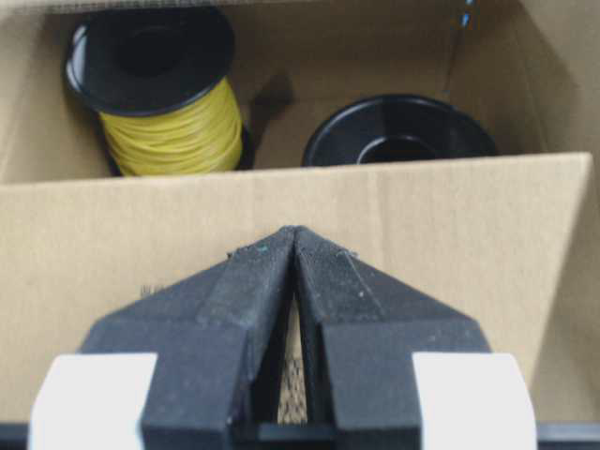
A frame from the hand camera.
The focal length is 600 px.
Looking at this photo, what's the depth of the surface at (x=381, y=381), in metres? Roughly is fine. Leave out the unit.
0.07
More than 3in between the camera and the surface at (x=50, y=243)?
yes
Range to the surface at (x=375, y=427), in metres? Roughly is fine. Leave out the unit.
0.06
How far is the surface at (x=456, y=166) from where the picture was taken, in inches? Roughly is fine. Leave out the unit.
6
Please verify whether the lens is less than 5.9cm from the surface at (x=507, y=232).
no
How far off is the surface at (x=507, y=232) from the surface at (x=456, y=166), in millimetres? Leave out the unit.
21
